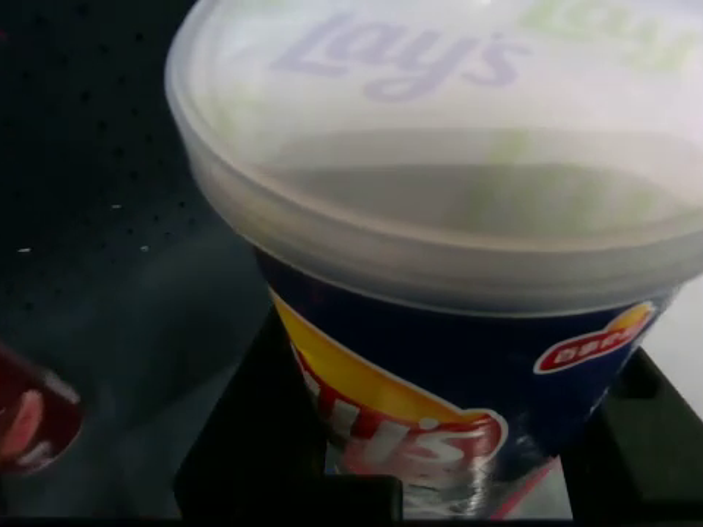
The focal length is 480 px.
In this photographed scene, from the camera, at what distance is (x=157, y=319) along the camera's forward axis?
0.42 metres

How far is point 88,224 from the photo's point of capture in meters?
0.42

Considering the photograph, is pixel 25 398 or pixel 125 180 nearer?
pixel 25 398

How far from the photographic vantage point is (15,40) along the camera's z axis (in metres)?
0.33

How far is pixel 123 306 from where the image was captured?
1.431 feet

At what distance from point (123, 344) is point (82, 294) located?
73 millimetres

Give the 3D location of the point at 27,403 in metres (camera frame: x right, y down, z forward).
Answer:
(-0.200, 0.087, 0.315)

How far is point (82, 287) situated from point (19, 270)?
0.05 m

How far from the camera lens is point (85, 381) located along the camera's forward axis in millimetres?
389

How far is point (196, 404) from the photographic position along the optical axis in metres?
0.37

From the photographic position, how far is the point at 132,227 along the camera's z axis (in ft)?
1.44

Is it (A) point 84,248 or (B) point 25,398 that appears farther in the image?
(A) point 84,248

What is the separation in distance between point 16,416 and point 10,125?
0.643 ft

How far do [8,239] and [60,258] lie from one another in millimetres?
39

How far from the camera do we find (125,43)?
360mm

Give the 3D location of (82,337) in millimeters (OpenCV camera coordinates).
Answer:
(-221, 62, 418)

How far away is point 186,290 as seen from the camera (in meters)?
0.44

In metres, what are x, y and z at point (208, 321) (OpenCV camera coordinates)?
(-0.118, 0.050, 0.416)

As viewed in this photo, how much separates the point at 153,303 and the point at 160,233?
0.07 metres

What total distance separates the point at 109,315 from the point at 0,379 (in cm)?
13.5
